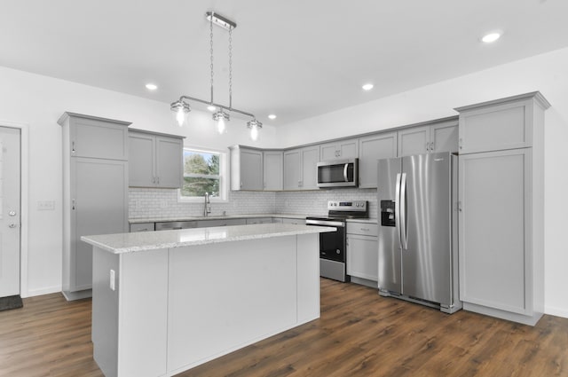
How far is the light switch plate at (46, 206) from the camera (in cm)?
411.1
